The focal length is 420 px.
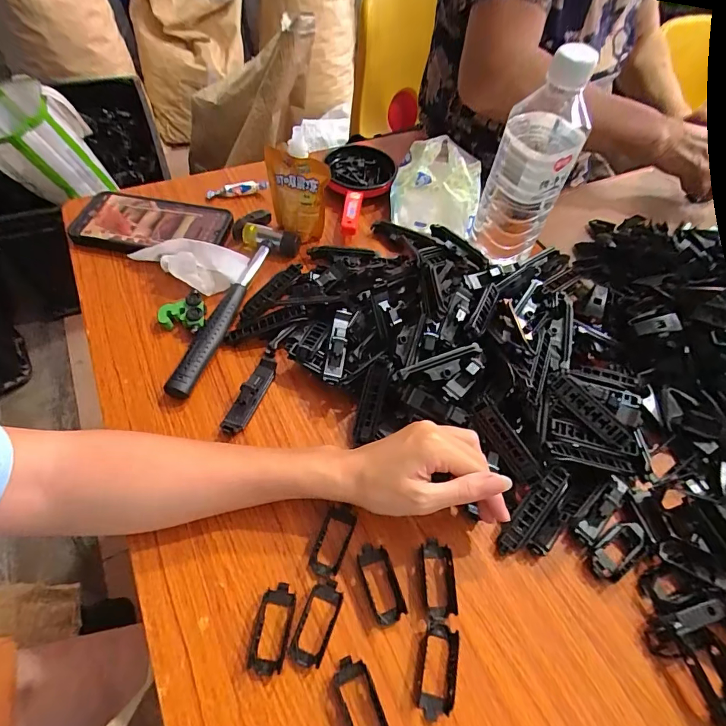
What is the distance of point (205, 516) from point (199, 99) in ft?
4.735

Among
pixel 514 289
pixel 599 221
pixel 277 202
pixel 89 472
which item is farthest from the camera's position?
pixel 599 221

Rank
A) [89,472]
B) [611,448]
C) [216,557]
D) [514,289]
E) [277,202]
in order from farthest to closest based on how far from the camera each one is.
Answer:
[277,202] > [514,289] > [611,448] > [216,557] > [89,472]

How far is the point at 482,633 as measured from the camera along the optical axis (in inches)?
11.30

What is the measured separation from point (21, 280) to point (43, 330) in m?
0.142

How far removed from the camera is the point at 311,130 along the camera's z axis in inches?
57.93

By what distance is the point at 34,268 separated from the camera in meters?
1.087

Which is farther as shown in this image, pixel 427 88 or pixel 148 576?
pixel 427 88

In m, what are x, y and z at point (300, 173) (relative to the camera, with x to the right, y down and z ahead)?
(-0.063, -0.192, 0.430)

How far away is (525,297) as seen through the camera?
40.7cm

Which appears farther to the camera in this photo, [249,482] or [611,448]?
[611,448]

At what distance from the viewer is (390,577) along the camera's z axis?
300 mm

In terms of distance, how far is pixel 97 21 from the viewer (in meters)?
1.449

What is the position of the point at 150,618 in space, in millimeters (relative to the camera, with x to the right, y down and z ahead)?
(-140, 168, 277)

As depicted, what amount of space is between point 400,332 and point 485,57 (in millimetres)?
359

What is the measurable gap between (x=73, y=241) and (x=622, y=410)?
0.571 m

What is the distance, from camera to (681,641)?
0.915 ft

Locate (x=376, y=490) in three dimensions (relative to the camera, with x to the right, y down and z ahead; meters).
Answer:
(0.009, 0.086, 0.286)

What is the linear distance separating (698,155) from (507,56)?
0.266 meters

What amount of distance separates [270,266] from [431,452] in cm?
29.0

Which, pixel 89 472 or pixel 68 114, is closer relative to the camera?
pixel 89 472

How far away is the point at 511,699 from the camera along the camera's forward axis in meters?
0.269

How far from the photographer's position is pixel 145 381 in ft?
1.227
